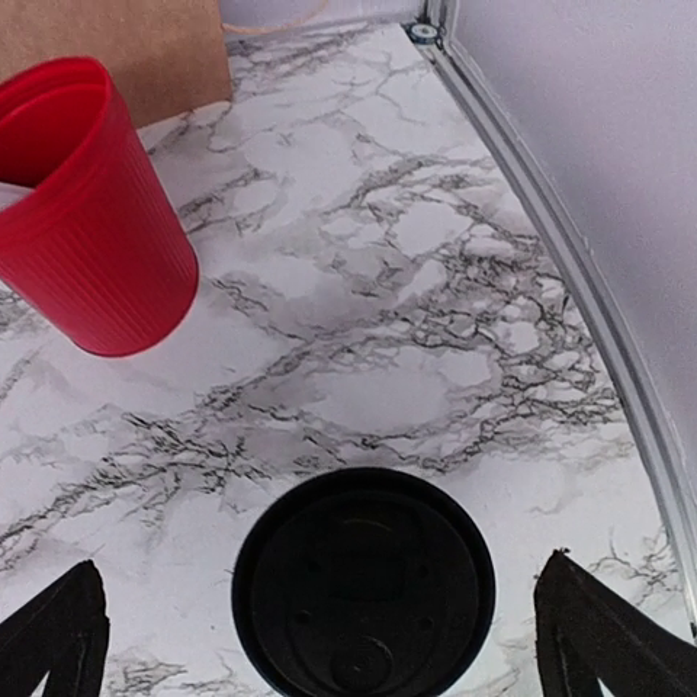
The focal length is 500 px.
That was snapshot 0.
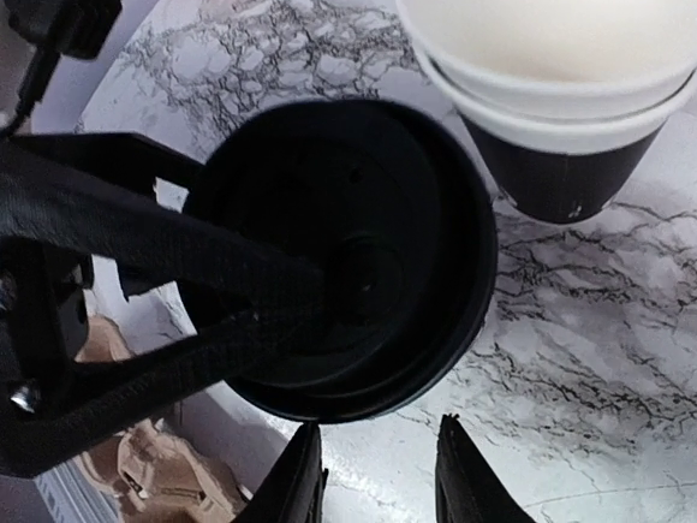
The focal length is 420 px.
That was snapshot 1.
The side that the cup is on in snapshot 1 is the right.
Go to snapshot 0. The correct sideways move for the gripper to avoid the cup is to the right.
